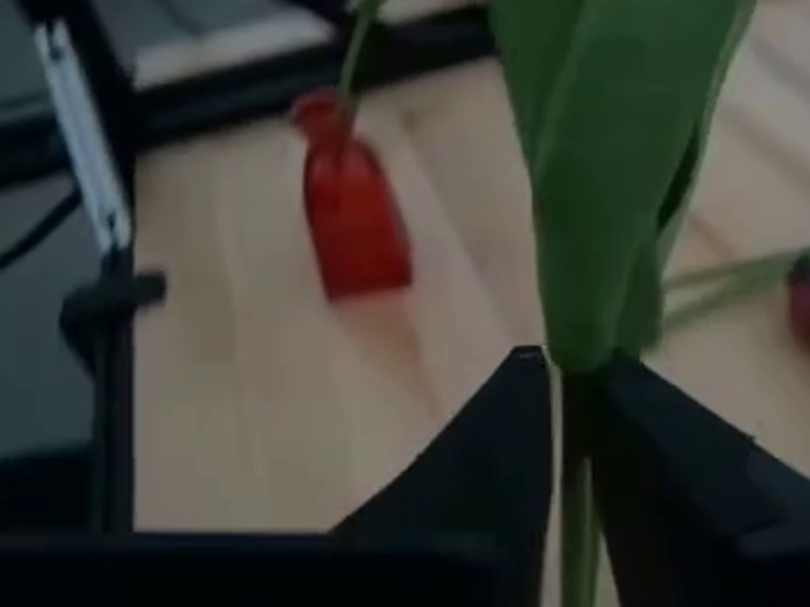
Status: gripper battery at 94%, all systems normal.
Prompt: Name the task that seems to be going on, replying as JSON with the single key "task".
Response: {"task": "placing a flower stem in a red vase"}

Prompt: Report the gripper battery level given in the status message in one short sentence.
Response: The gripper battery is at 94%.

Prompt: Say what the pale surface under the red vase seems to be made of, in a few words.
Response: Light-coloured wood

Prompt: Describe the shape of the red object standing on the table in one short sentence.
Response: It is bottle-shaped, with a wide body, a narrower neck and a flared lip.

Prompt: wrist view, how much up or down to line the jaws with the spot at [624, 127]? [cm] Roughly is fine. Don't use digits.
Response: Up: three centimetres

